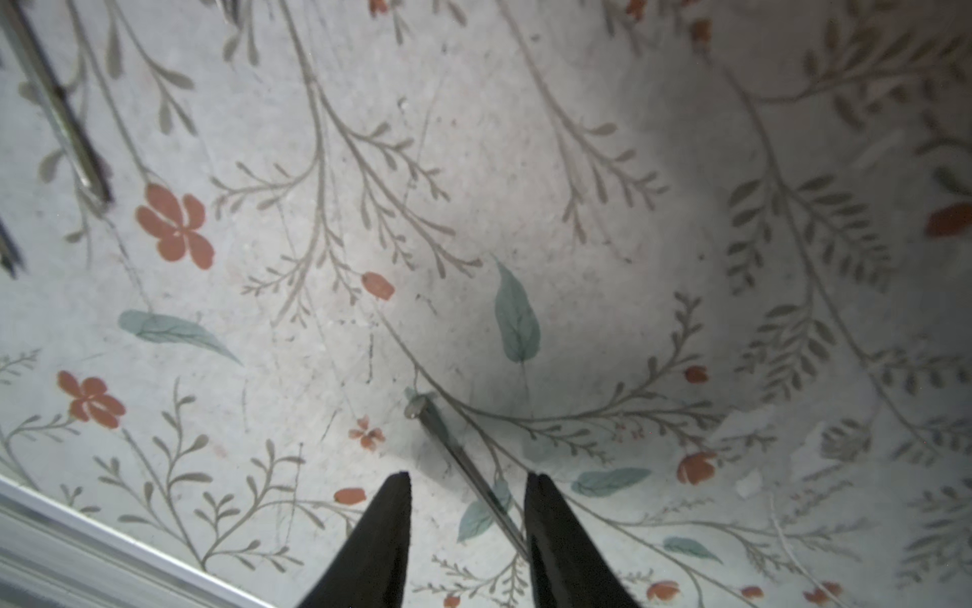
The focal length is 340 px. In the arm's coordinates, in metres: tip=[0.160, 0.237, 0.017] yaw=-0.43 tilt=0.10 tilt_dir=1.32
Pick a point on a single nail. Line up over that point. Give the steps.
Single nail: at (458, 452)
Where the gripper would land: (475, 458)
Error right in the image ~ -0.004 m
Error up in the image ~ 0.002 m
Image right, in the arm's axes = (cos(yaw), sin(yaw)) = (cos(-0.43), sin(-0.43)) = (0.909, -0.417)
Image up, in the arm's axes = (-sin(yaw), cos(yaw)) = (0.417, 0.909)
Move = error right * image right + error up * image up = -0.004 * (0.909, -0.417) + 0.002 * (0.417, 0.909) = (-0.003, 0.003) m
New position = tip + move = (0.160, 0.237) + (-0.003, 0.003) = (0.157, 0.240) m
Length of the move = sqrt((-0.003)**2 + 0.003**2) = 0.004 m
Already lined up (within 0.02 m)? 0.004 < 0.02, so yes
